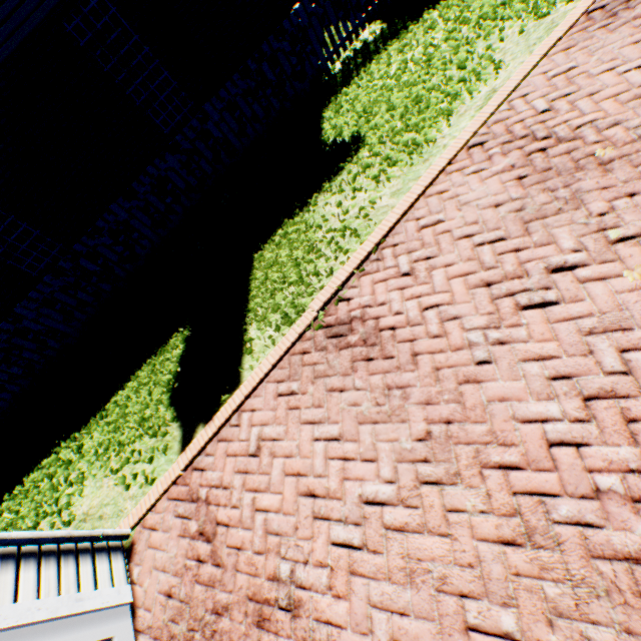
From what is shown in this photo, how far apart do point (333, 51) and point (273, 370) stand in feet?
23.8

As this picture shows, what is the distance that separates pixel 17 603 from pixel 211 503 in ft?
5.26

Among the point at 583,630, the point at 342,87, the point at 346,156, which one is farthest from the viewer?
the point at 342,87

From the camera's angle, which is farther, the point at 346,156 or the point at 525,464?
the point at 346,156

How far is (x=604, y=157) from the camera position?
10.5 ft

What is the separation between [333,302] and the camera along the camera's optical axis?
4.04m

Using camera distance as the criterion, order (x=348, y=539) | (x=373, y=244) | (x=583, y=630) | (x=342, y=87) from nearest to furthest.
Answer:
(x=583, y=630)
(x=348, y=539)
(x=373, y=244)
(x=342, y=87)

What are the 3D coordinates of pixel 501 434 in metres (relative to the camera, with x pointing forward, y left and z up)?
(2.52, -1.42, -0.89)

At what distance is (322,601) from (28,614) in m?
2.43

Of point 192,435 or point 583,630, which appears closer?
point 583,630

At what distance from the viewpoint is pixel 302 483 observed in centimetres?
311

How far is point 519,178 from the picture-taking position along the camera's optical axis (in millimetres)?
3580

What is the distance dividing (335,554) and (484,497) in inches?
51.3

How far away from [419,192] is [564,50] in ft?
9.06

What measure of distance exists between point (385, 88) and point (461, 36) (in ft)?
4.98

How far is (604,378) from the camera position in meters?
2.38

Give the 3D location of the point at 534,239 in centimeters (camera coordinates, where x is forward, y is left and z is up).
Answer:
(315, -210, 79)

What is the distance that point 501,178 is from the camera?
3.70 metres

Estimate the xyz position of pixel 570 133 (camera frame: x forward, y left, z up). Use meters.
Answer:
(3.55, -2.77, 2.07)

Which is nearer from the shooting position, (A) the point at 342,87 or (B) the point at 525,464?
(B) the point at 525,464

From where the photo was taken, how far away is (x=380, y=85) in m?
5.91

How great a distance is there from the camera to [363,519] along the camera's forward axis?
2.70 meters

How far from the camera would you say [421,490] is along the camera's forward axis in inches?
102
